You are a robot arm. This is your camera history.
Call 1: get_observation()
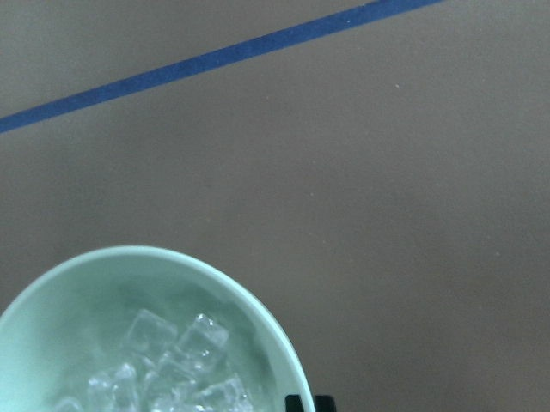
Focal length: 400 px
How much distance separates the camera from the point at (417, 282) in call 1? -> Maybe 17.8 cm.
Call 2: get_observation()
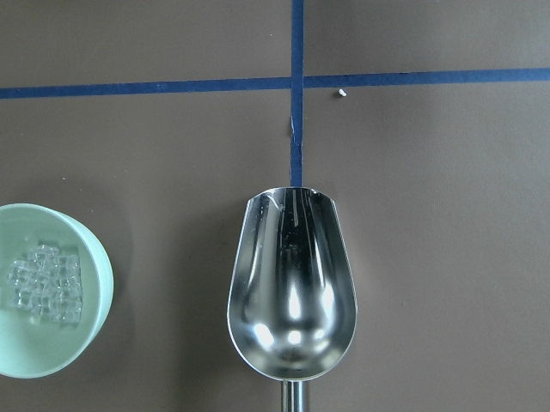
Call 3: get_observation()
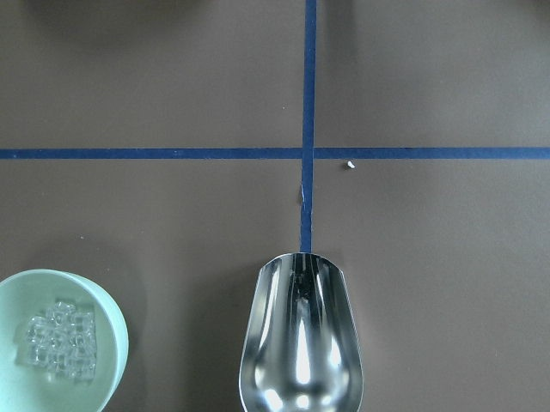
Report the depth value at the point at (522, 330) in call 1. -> Depth: 16.5 cm.
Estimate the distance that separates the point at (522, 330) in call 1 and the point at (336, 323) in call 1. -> It's about 7.7 cm.
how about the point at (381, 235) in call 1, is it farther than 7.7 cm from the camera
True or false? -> true
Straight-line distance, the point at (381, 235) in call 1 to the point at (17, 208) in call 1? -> The distance is about 21.9 cm.
